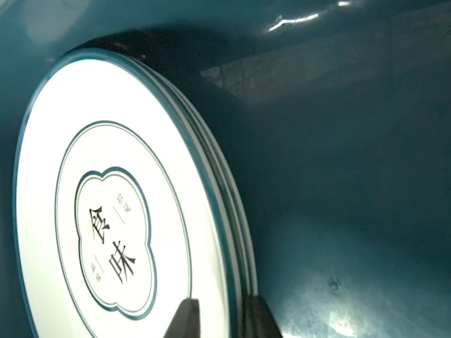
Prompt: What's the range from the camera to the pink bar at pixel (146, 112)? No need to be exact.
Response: Not in frame.

